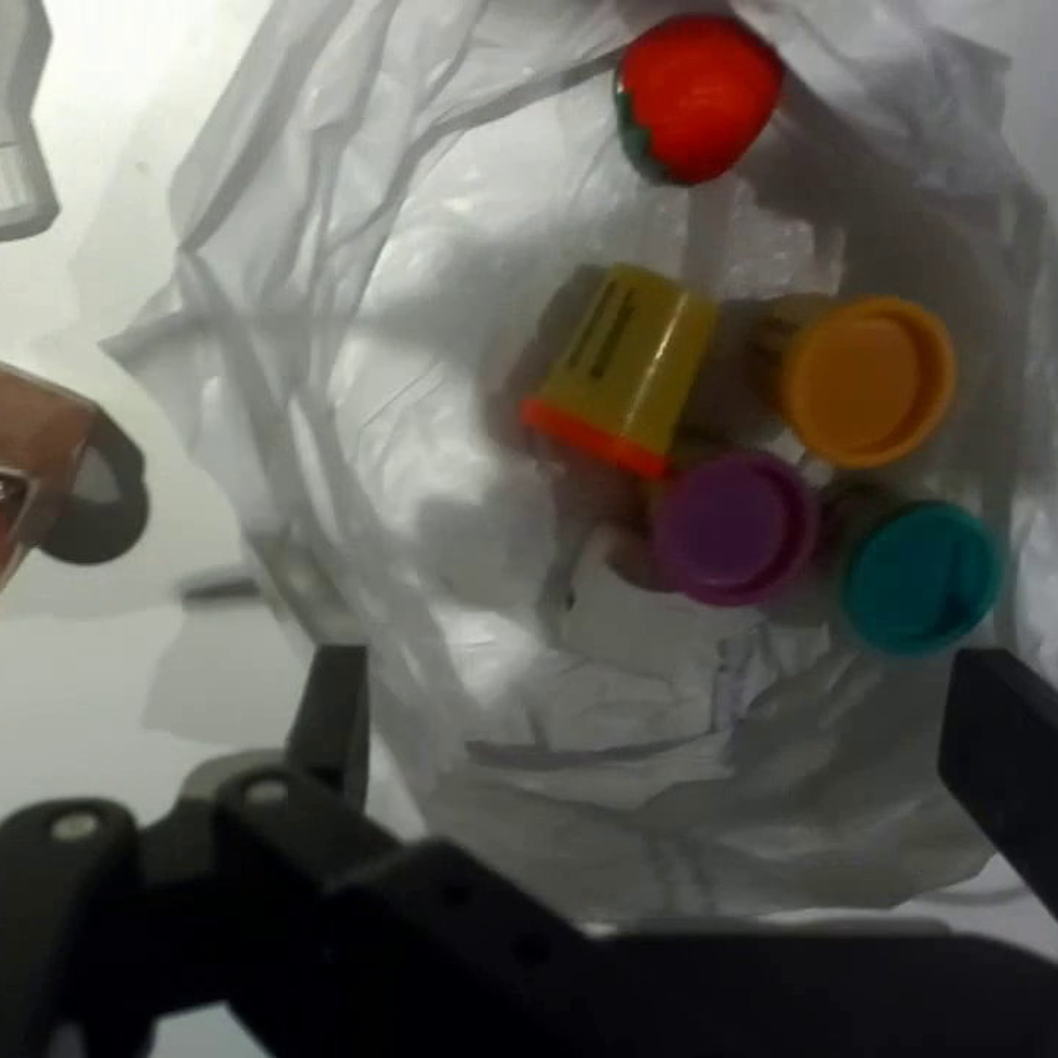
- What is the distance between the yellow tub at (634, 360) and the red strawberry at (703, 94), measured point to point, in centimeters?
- I get 7.6 cm.
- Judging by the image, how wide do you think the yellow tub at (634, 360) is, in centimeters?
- 4.2 cm wide.
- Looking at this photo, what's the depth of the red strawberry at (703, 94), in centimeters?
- Its depth is about 30.1 cm.
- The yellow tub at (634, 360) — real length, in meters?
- Maybe 0.059 m.
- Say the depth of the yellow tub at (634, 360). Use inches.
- It's 12.9 in away.
